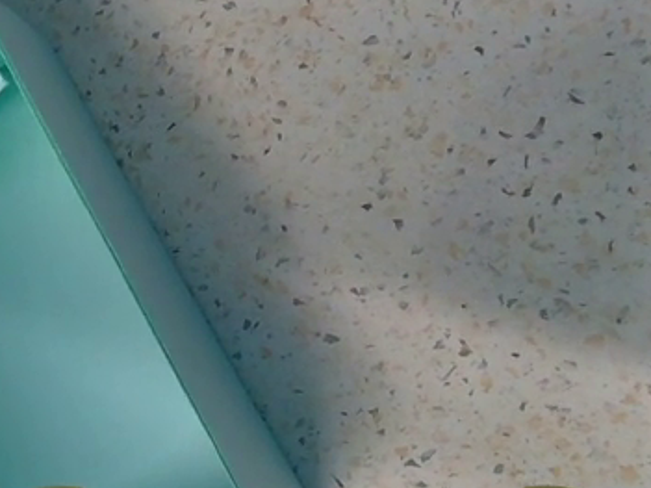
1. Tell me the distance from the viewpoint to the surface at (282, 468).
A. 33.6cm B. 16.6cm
B
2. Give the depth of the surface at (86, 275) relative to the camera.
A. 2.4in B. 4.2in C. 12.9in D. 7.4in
D
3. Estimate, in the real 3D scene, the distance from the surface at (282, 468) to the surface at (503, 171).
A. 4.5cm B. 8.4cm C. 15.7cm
B
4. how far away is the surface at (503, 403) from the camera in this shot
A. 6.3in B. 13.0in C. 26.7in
A
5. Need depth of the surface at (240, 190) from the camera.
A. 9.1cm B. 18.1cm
B
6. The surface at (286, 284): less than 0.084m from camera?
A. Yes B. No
B
